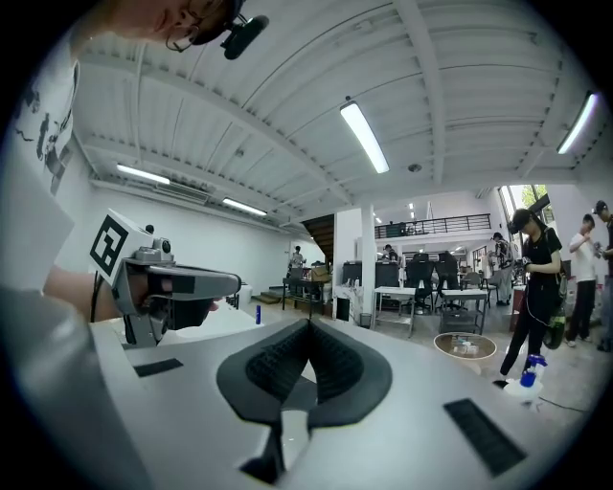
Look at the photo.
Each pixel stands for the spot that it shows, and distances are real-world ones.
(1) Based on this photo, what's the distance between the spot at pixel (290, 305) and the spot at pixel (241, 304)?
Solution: 1.50 meters
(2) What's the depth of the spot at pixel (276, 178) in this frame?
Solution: Around 2.96 meters.
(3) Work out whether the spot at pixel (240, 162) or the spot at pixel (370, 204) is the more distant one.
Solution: The spot at pixel (370, 204) is further away.
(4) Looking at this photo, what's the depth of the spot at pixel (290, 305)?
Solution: Somewhere near 4.43 meters.
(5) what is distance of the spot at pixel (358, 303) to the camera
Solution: About 2.77 meters from the camera.
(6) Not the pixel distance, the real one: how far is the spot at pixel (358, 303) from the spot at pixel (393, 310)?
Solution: It's about 0.88 meters.
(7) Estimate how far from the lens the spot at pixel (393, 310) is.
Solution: About 2.80 meters.
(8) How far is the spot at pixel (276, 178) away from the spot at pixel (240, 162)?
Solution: Approximately 0.82 meters.
